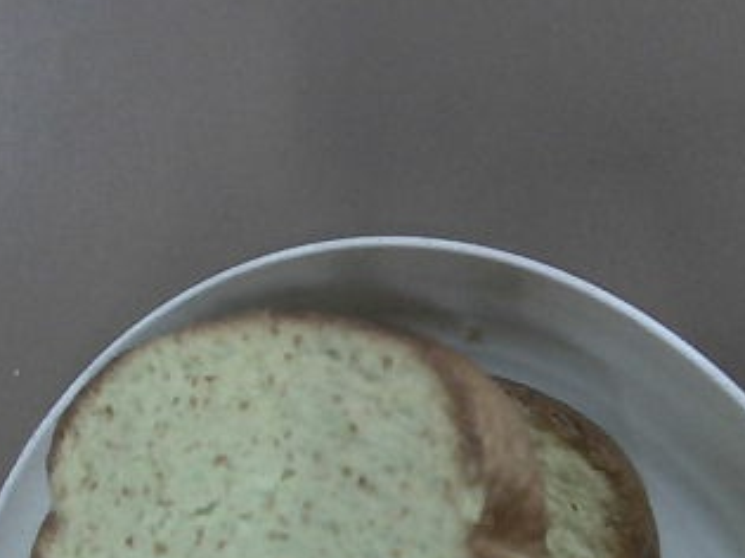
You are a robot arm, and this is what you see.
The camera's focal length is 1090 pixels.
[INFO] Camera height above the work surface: 0.22 m
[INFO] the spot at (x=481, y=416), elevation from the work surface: 0.06 m
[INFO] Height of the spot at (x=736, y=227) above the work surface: 0.00 m
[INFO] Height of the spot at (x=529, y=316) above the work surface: 0.02 m
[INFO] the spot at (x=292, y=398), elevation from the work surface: 0.06 m
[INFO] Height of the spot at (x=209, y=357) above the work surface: 0.06 m
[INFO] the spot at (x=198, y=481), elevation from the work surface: 0.06 m
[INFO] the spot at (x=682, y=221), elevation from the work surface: 0.00 m
